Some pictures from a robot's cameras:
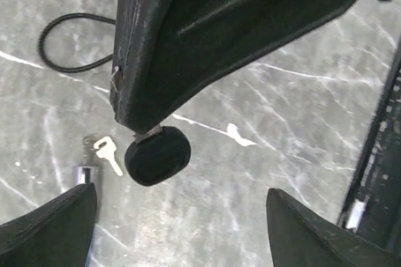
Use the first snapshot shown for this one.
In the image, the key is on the left.
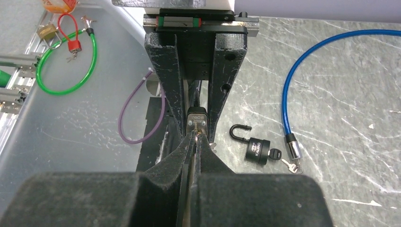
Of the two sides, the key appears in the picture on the right.
